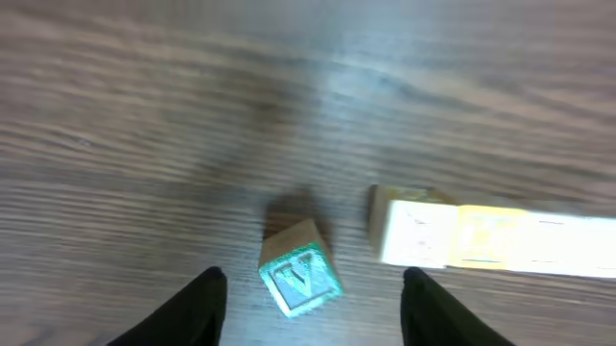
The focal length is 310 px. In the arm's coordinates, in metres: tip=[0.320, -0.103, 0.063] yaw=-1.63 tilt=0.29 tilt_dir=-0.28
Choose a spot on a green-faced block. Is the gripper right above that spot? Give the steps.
Green-faced block: pixel (300, 272)
Where the gripper would land: (300, 234)
Offset right in the image ≈ 0.000 m
Offset up in the image ≈ -0.013 m
Image right, in the arm's axes = (cos(yaw), sin(yaw)) = (cos(-1.63), sin(-1.63)) = (-0.059, -0.998)
Image up, in the arm's axes = (-sin(yaw), cos(yaw)) = (0.998, -0.059)
Move = offset right · image right + offset up · image up = 0.000 · (-0.059, -0.998) + (-0.013) · (0.998, -0.059) = (-0.013, 0.001) m
Goal = tip + move = (0.320, -0.103) + (-0.013, 0.001) = (0.307, -0.102) m
Length of the move = √((-0.013)² + 0.001²) = 0.013 m
Lined up (within 0.02 m)? 0.013 < 0.02, so yes
